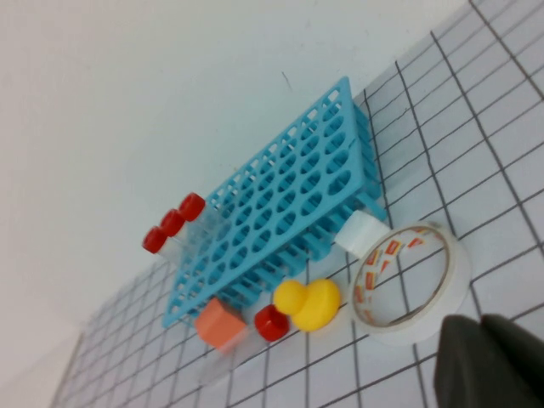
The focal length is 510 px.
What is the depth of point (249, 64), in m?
0.609
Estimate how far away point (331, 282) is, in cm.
41.5
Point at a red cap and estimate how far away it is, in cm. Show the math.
Pixel: (193, 204)
Endpoints: (182, 216), (200, 197)
Size in pixels = √((200 − 182)² + (216 − 197)²) = 26 px
Real size ≈ 2.9 cm
Depth = focal length × real size ÷ size in pixels = 510 × 2.9 ÷ 26 = 56.9 cm
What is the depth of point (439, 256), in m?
0.365
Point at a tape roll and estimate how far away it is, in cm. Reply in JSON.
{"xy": [423, 248], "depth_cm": 38.0}
